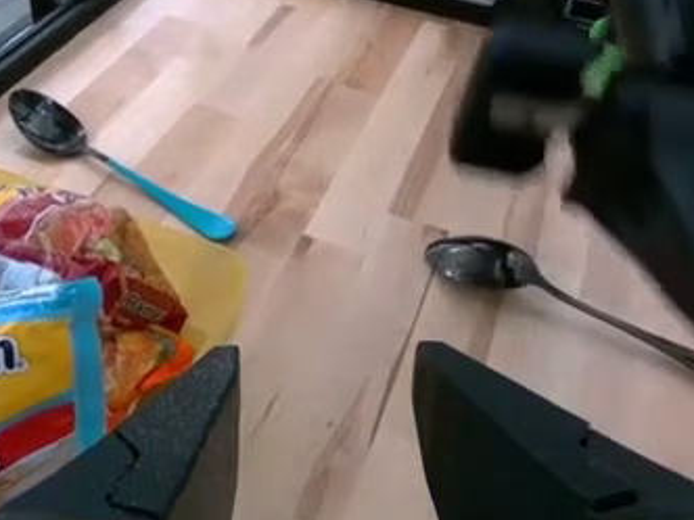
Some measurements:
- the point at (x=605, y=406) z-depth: 38.7 cm
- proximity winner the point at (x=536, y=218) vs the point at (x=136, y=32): the point at (x=536, y=218)
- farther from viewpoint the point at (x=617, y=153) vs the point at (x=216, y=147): the point at (x=216, y=147)
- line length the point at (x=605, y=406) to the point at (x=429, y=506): 12.0 cm
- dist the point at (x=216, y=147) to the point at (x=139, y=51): 14.6 cm
